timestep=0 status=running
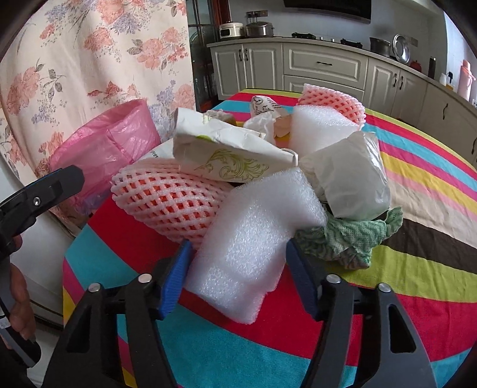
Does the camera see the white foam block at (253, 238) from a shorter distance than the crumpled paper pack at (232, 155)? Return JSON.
{"value": true}

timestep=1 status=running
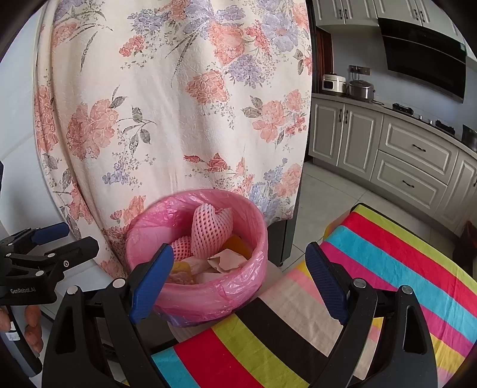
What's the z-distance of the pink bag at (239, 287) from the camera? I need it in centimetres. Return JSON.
{"value_cm": 20.7}

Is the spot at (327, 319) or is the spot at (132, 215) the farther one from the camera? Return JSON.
{"value": "spot at (132, 215)"}

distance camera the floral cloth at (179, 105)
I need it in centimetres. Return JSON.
{"value_cm": 30.1}

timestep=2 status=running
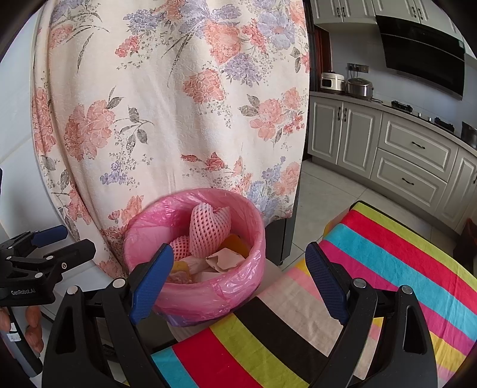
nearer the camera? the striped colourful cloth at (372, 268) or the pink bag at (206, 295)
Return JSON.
{"value": "pink bag"}

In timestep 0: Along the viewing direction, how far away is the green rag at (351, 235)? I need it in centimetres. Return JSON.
{"value_cm": 11.1}

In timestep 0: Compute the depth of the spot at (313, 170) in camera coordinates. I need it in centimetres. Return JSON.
{"value_cm": 14.3}

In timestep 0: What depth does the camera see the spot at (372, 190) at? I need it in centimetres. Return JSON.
{"value_cm": 10.9}

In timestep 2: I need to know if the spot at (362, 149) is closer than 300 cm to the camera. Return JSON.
{"value": true}

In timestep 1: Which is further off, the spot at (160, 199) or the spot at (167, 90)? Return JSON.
{"value": "spot at (160, 199)"}

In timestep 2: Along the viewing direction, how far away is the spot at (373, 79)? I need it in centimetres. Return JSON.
{"value_cm": 124.9}

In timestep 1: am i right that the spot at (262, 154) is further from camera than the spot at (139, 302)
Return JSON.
{"value": true}

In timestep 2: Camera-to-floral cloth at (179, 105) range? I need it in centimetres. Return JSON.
{"value_cm": 30.0}

